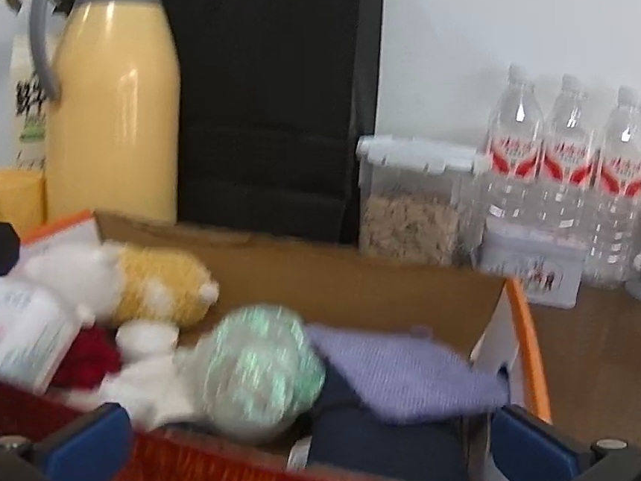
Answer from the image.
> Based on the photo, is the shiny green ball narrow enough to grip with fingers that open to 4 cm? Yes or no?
No.
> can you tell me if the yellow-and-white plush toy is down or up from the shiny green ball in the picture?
Up.
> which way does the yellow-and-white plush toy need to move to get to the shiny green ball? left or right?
Right.
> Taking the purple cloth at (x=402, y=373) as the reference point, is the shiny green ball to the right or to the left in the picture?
Left.
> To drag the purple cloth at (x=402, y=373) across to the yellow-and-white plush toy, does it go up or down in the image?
Up.
